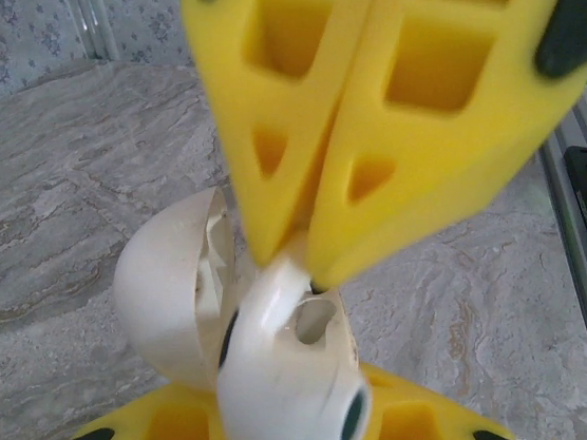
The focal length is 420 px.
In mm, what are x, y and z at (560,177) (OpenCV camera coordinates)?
(267, -42, 417)

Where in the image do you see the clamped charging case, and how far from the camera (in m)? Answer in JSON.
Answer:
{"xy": [170, 295], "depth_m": 0.055}

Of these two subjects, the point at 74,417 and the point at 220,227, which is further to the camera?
the point at 74,417

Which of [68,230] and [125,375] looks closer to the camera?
[125,375]

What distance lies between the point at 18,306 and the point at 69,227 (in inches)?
3.56

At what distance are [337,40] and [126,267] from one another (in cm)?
4.4

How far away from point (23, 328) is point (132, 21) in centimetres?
62.6

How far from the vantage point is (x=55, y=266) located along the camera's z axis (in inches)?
13.27

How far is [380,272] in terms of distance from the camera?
325 millimetres

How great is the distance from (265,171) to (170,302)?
21 millimetres

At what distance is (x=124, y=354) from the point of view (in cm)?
27.4

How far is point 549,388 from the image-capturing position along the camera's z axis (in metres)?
0.252

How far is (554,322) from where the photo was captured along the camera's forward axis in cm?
28.8

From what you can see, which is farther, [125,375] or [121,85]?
[121,85]

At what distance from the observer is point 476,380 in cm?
25.7

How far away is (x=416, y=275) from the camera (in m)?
0.324

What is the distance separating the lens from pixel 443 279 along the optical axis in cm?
32.0

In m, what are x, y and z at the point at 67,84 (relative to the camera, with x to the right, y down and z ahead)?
(-0.343, -0.205, 0.623)
